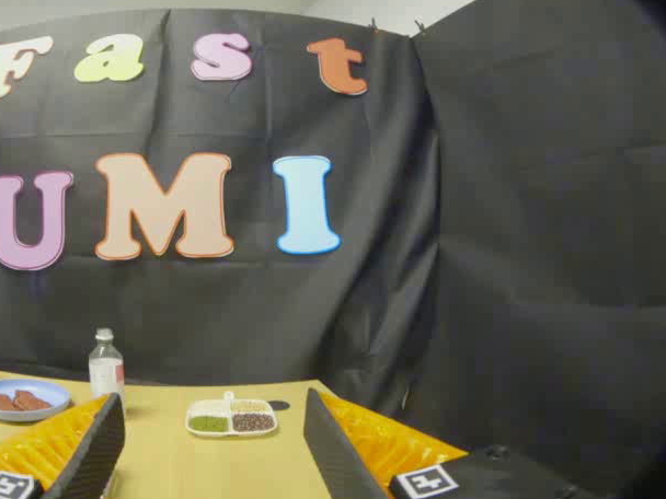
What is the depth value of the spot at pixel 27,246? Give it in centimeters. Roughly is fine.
72
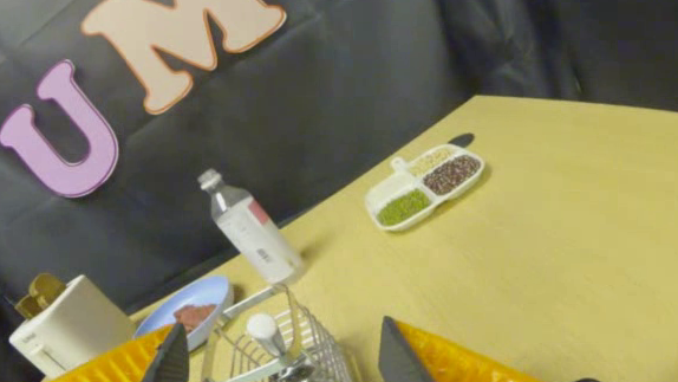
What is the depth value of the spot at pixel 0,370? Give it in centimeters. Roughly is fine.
61
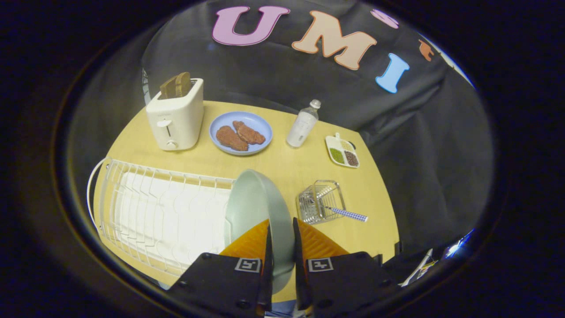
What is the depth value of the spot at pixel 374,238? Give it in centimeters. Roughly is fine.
39
